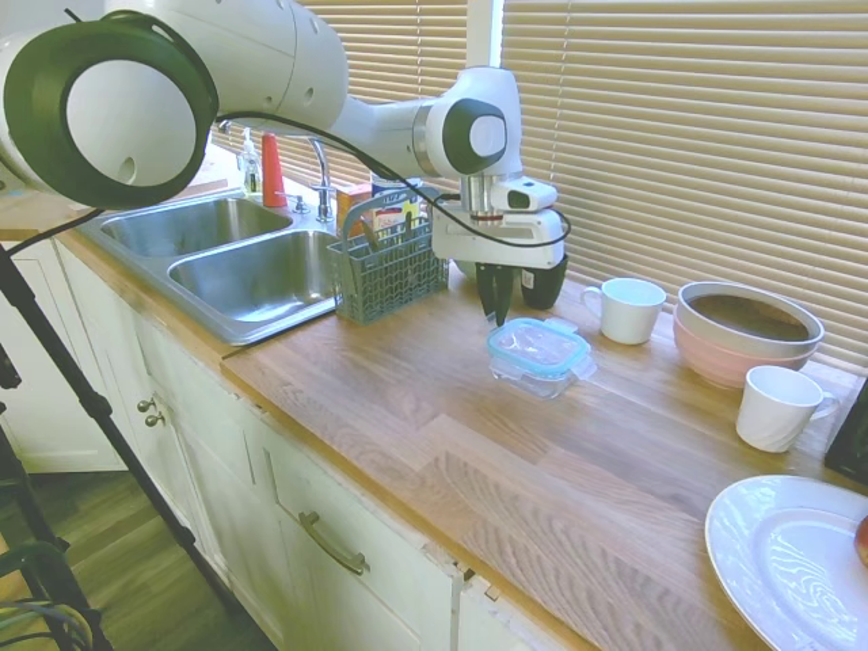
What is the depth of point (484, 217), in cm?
71.7
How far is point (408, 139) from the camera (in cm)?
62.2
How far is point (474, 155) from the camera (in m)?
0.60
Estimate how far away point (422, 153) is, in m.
0.62
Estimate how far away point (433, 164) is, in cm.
62.2
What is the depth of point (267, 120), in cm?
43.7
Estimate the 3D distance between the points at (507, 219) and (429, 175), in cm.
12.3
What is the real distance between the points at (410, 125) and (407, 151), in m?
0.03
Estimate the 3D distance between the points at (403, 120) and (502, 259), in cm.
23.0
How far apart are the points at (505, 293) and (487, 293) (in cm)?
2.7
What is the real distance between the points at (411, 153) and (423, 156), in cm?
1.9
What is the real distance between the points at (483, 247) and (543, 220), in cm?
10.6
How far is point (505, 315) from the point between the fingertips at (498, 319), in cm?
1.3
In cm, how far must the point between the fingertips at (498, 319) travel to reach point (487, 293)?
4.6
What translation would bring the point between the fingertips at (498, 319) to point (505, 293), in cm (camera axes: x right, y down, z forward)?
0.6, -3.7, -3.1
